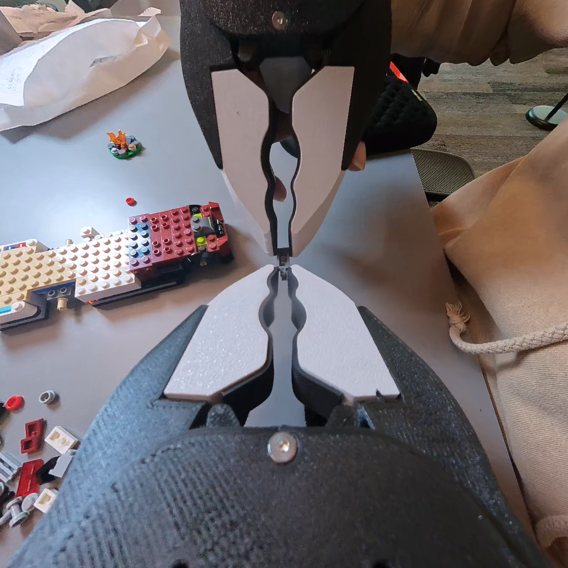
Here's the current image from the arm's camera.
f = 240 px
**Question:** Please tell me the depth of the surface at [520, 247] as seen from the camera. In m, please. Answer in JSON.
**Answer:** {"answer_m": 0.149}

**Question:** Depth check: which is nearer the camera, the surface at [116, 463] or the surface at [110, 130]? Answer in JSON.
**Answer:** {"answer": "surface at [116, 463]"}

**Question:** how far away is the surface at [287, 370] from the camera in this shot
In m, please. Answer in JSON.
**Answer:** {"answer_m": 0.164}

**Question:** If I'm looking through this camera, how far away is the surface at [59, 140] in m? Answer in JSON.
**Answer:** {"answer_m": 0.276}

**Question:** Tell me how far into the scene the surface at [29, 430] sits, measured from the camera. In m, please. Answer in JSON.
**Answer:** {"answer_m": 0.145}

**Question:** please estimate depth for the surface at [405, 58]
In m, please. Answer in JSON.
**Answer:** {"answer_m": 0.777}

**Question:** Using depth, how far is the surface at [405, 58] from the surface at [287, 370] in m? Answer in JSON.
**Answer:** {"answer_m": 1.080}

